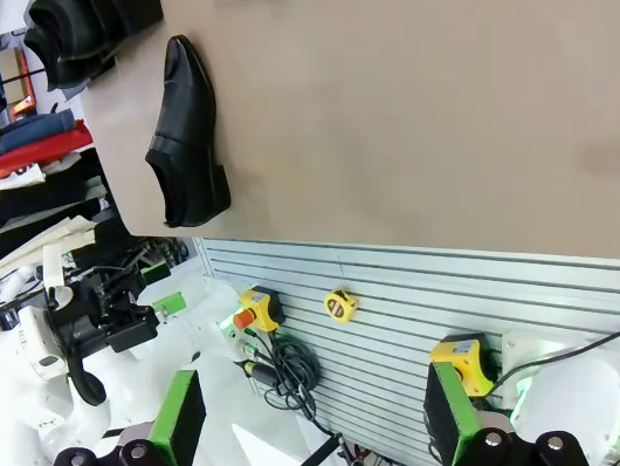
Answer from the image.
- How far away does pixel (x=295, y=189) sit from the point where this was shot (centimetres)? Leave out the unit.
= 52.7
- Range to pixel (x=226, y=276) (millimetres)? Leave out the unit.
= 1058
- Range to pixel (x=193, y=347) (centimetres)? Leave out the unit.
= 94.0
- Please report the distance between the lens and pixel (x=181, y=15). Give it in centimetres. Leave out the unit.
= 53.8
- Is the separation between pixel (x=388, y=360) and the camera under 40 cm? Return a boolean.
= false
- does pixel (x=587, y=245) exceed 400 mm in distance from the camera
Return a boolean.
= false
